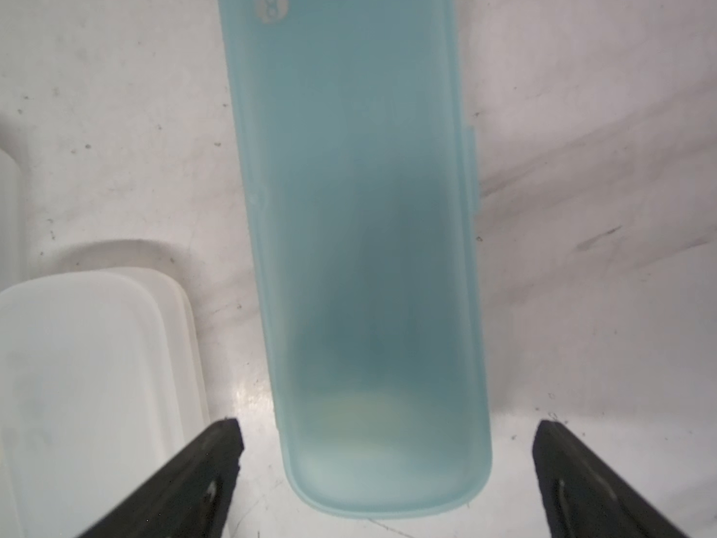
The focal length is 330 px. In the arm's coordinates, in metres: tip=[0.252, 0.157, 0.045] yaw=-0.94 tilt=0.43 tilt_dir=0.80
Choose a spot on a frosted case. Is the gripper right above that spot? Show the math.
Frosted case: at (85, 365)
Spot straight below the gripper: (398, 391)
Gap right in the picture: about -0.129 m
Gap up in the picture: about 0.005 m
Picture right, in the arm's axes = (cos(yaw), sin(yaw)) = (cos(-0.94), sin(-0.94)) = (0.590, -0.808)
Picture up, in the arm's axes = (-sin(yaw), cos(yaw)) = (0.808, 0.590)
Move = gap right * picture right + gap up * picture up = -0.129 * (0.590, -0.808) + 0.005 * (0.808, 0.590) = (-0.072, 0.107) m
Goal = tip + move = (0.252, 0.157) + (-0.072, 0.107) = (0.180, 0.264) m
Distance to move = sqrt((-0.072)^2 + 0.107^2) = 0.129 m
Lined up (within 0.02 m)? 0.129 >= 0.02, so no
